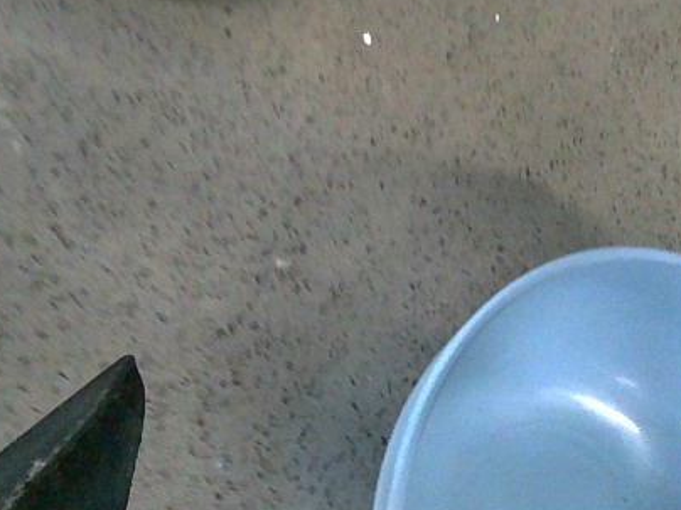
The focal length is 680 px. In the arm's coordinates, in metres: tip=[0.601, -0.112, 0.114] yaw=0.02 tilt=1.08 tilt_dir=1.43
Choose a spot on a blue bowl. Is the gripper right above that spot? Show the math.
Blue bowl: at (553, 497)
Spot straight below the gripper: (288, 478)
Gap right in the image ≈ 0.071 m
Gap up in the image ≈ -0.001 m
Image right, in the arm's axes = (cos(yaw), sin(yaw)) = (cos(0.02), sin(0.02)) = (1.000, 0.020)
Image up, in the arm's axes = (-sin(yaw), cos(yaw)) = (-0.020, 1.000)
Move = gap right × image right + gap up × image up = 0.071 × (1.000, 0.020) + (-0.001) × (-0.020, 1.000) = (0.071, 0.000) m
Goal = tip + move = (0.601, -0.112) + (0.071, 0.000) = (0.672, -0.112) m
Distance to move = √(0.071² + 0.000²) = 0.071 m
Lined up (within 0.02 m)? 0.071 ≥ 0.02, so no
